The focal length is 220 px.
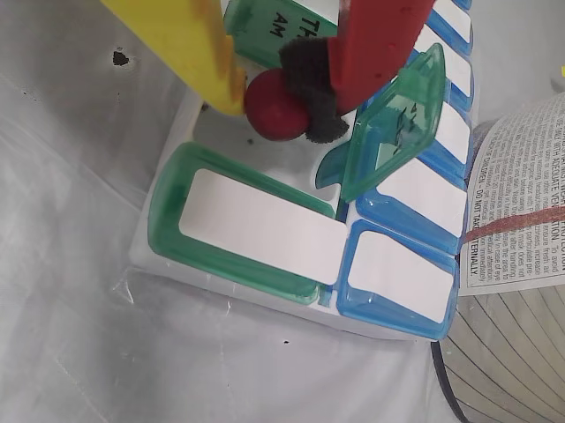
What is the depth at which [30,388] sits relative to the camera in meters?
0.101

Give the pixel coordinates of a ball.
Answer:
[274, 107]
